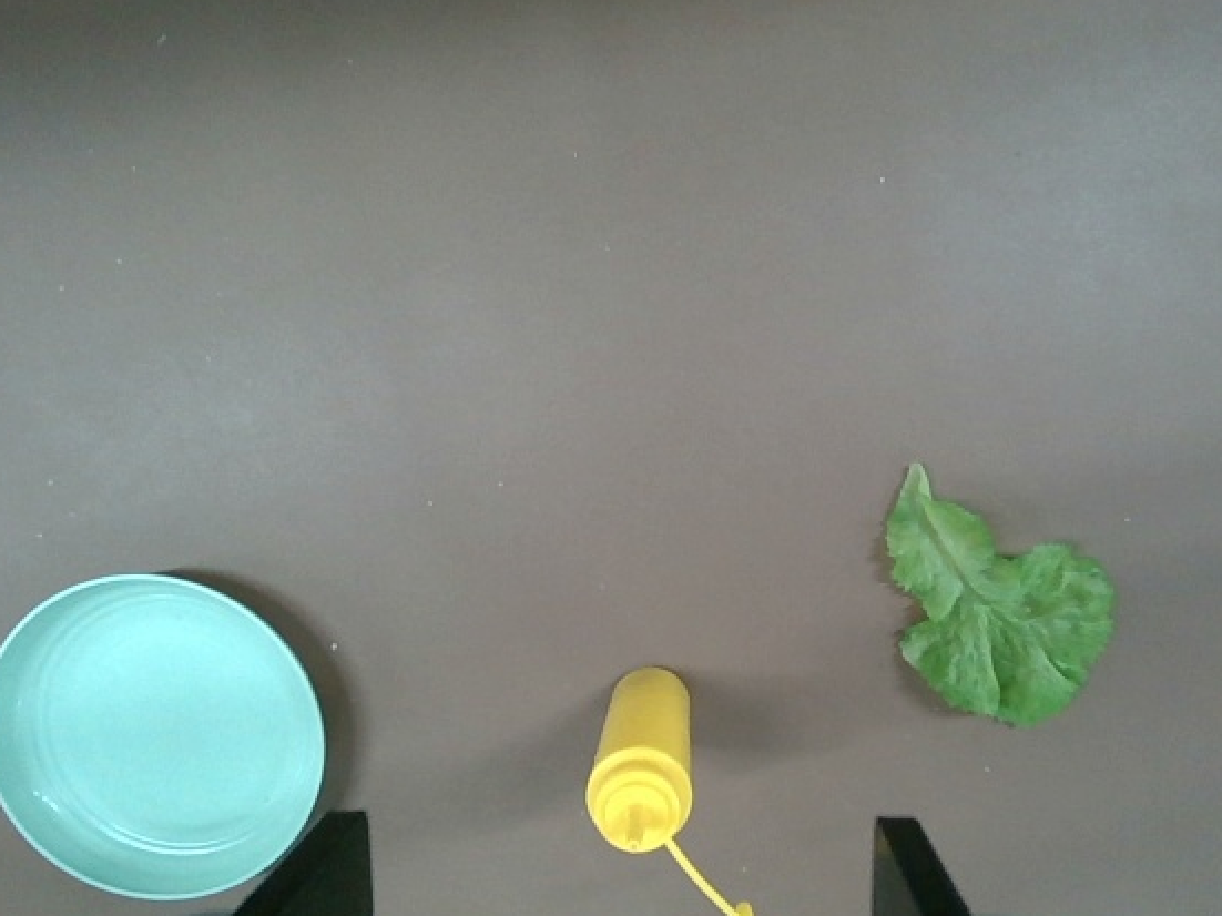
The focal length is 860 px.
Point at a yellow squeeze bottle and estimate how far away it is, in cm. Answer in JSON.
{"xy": [639, 786], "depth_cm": 37.2}
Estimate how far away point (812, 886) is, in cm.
53.9
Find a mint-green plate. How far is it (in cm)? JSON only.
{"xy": [156, 737], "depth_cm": 51.6}
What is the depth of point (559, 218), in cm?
48.3
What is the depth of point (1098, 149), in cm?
48.0
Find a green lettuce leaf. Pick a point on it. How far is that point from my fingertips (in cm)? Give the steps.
Where the fingertips would meet: pixel (630, 837), depth ≈ 16.4 cm
Green lettuce leaf: pixel (1014, 633), depth ≈ 50.9 cm
Forward = object depth - fingertip depth = 50.9 - 16.4 = 34.5 cm
Right of the fingertips ≈ 20.6 cm
Down from the fingertips ≈ 0.5 cm
Straight-line distance = sqrt(forward^2 + right^2 + down^2) = sqrt(34.5^2 + 20.6^2 + 0.5^2) = 40.2 cm
